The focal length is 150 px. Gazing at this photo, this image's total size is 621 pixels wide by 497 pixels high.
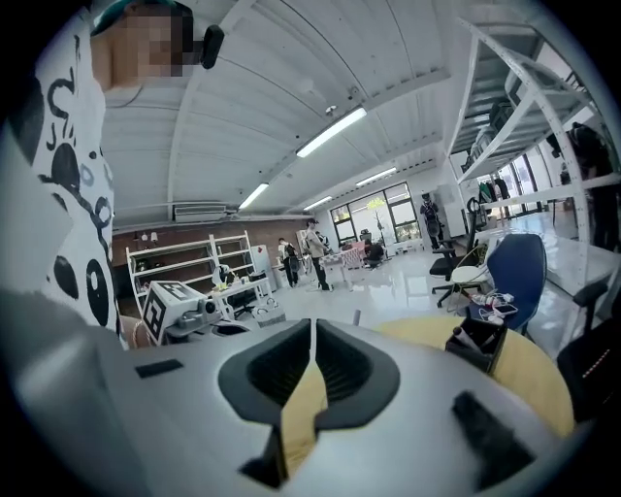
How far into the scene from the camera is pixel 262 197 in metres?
4.22

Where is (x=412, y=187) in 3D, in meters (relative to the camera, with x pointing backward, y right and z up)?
(-4.466, 3.621, 2.190)

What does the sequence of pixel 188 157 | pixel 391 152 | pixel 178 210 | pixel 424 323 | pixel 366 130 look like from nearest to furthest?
pixel 424 323 → pixel 188 157 → pixel 366 130 → pixel 178 210 → pixel 391 152

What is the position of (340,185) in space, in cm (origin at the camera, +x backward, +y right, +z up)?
(-465.6, 93.7, 210.3)

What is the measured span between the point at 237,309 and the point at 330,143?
4021mm

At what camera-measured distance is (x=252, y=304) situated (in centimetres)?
312.6

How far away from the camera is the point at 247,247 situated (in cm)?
422.0

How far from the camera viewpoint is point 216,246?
11.964ft

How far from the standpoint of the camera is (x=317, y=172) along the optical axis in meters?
3.63

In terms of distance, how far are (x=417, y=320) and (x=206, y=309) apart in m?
0.58

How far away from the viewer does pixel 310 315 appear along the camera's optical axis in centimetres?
239.1

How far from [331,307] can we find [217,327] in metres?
2.59

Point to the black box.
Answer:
(475, 342)

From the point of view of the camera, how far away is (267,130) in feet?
6.11

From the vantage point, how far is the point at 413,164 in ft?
13.57

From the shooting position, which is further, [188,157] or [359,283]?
[359,283]

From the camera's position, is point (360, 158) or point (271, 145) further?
point (360, 158)

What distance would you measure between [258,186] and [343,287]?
2955 millimetres
